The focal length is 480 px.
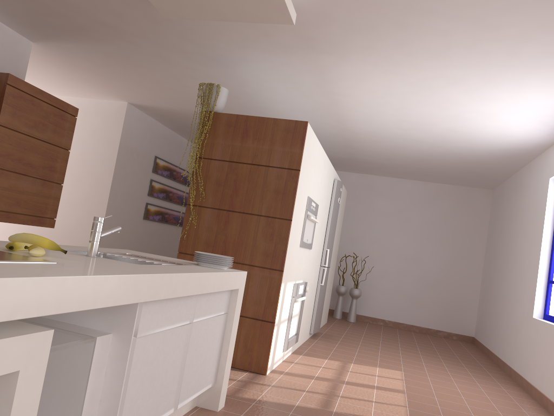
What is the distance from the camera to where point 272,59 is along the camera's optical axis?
3.97m

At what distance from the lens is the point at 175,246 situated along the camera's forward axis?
8.16 metres

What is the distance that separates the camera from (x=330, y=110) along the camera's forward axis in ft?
16.7

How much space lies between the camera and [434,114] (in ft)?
15.3

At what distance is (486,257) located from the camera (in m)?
7.62

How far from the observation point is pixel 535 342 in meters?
4.63

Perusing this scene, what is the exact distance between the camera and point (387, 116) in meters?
4.98

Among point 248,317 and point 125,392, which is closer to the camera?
point 125,392

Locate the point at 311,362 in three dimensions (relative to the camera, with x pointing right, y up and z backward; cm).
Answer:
(31, -140, -436)

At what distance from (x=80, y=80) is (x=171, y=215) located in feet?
9.34

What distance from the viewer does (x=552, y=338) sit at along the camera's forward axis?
13.8 feet

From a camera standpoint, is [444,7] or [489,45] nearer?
[444,7]

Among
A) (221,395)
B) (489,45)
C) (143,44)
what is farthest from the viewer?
(143,44)

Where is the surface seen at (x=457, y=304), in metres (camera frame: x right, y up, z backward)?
(2.93, -1.57, -7.79)

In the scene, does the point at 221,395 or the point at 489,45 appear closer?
the point at 221,395

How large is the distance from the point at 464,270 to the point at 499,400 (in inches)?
155

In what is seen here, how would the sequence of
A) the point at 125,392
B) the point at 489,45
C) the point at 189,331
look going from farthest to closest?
the point at 489,45
the point at 189,331
the point at 125,392

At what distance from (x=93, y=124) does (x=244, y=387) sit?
4.36 m

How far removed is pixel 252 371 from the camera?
3.68m

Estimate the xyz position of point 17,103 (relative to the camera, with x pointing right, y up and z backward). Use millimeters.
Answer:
(-2168, 869, -4001)

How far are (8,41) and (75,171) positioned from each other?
7.29ft

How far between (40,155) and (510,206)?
575 cm

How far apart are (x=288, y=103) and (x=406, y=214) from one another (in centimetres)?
388
